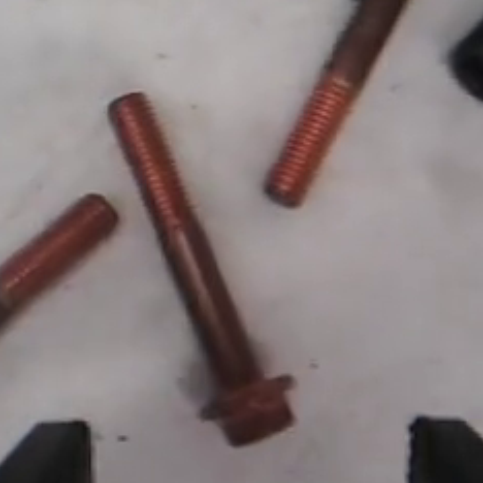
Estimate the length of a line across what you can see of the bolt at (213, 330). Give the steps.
Physical size ~ 6.7 cm
Edge pixels: (119, 147), (269, 437)
Apparent size = sqrt((269 - 119)**2 + (437 - 147)**2) = 326 px
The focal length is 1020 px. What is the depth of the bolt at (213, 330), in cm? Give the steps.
Distance = focal length * physical size / apparent size = 1020 * 6.7 / 326 = 21.0 cm
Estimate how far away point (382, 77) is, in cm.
23.2
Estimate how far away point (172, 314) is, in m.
0.21
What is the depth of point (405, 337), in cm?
22.8
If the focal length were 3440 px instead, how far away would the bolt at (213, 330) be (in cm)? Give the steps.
Distance = focal length * physical size / apparent size = 3440 * 6.7 / 326 = 70.7 cm
